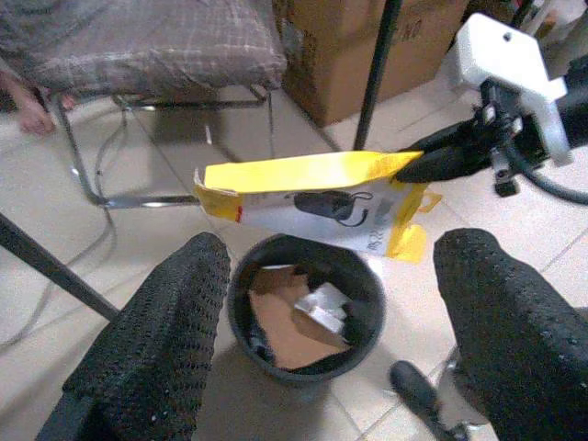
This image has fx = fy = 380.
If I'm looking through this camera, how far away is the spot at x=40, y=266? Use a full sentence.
The distance from the camera to the spot at x=40, y=266 is 535mm.

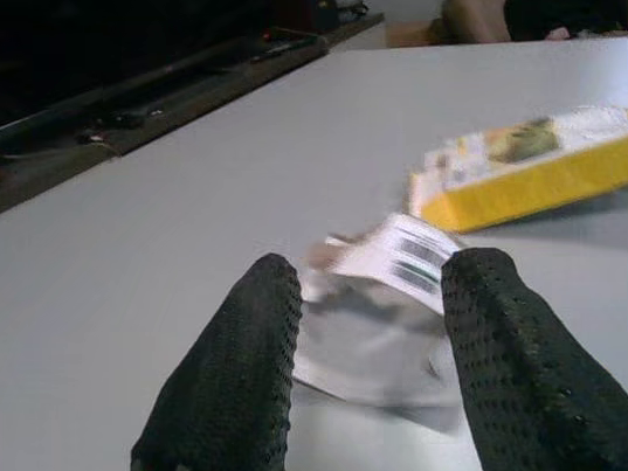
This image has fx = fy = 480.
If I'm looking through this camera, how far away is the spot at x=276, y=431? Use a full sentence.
The distance from the camera to the spot at x=276, y=431 is 70mm.

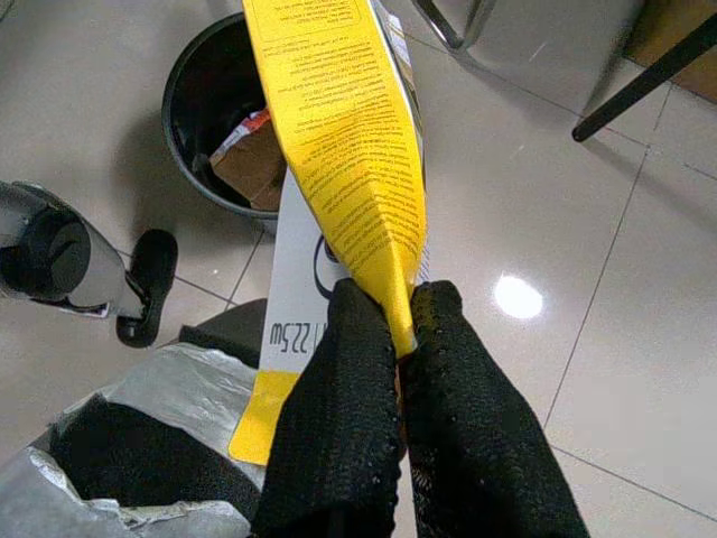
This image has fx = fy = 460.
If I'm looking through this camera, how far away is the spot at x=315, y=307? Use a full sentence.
The distance from the camera to the spot at x=315, y=307 is 147mm.

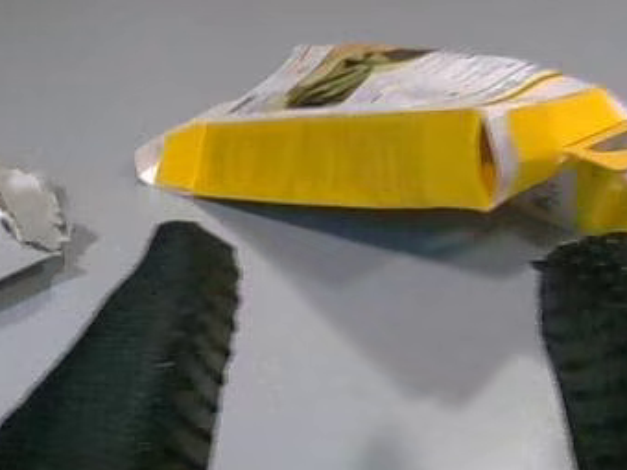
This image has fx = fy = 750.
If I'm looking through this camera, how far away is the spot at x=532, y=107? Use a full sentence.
The distance from the camera to the spot at x=532, y=107 is 234mm.

